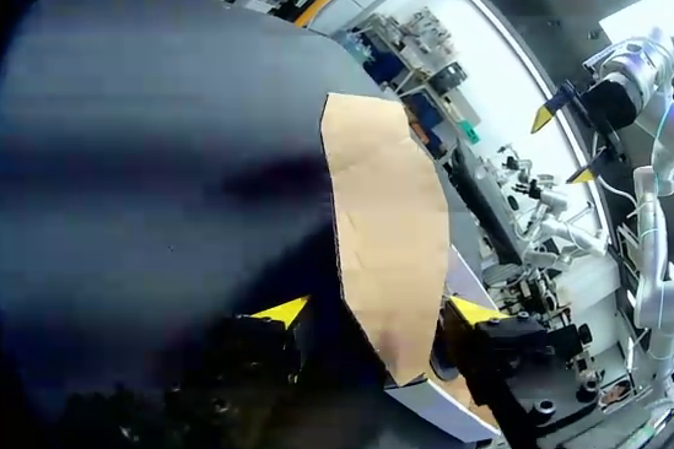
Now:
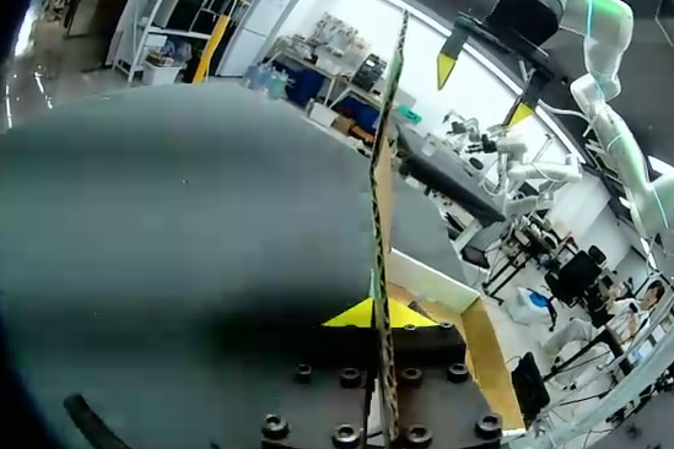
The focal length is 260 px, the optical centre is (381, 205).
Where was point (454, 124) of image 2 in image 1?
[510, 159]
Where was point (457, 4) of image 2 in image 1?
[551, 44]
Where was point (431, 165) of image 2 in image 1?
[478, 188]
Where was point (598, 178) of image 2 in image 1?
[617, 263]
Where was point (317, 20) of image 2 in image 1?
[415, 11]
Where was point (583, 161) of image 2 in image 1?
[610, 241]
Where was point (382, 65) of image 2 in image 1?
[461, 76]
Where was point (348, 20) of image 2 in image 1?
[444, 22]
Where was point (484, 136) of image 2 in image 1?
[533, 181]
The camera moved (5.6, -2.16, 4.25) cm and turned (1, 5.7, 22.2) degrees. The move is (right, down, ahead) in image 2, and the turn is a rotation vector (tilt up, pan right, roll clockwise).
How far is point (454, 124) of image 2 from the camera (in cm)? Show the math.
Match in image 1: (510, 159)
Lens distortion: too large to triangulate
Estimated depth ≈ 204.6 cm
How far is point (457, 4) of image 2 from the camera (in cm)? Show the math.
Match in image 1: (551, 44)
Lens distortion: too large to triangulate
Estimated depth ≈ 338.3 cm
